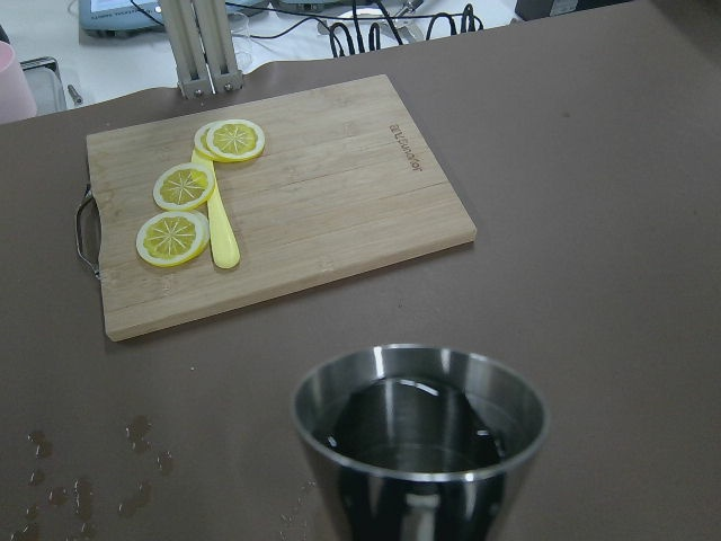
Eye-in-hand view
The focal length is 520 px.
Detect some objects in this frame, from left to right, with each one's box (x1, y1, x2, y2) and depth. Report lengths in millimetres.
1. pink cup: [0, 41, 37, 124]; 622 mm
2. wooden cutting board: [87, 76, 475, 340]; 507 mm
3. lemon slice: [136, 211, 210, 267]; 457 mm
4. lemon slice: [153, 162, 215, 211]; 488 mm
5. yellow knife: [192, 150, 240, 269]; 452 mm
6. lemon slice: [194, 122, 229, 161]; 521 mm
7. lemon slice: [205, 119, 265, 161]; 522 mm

